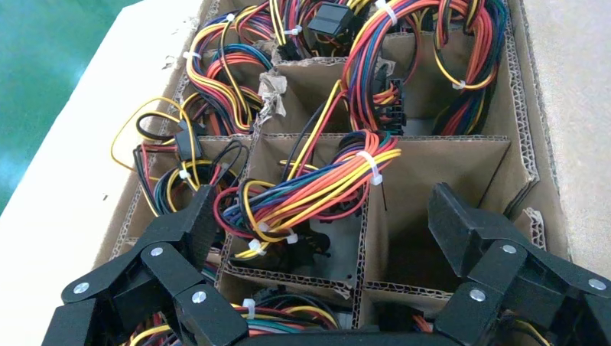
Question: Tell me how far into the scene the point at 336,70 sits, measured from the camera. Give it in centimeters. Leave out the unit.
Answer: 24

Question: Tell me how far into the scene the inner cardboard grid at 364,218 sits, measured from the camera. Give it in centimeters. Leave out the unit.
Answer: 17

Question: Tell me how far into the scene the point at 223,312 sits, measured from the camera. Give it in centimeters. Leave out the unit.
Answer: 8

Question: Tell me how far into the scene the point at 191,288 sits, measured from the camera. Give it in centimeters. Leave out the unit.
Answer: 9

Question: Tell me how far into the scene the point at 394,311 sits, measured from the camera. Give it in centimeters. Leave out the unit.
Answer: 17

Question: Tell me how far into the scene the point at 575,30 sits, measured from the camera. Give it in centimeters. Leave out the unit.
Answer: 18

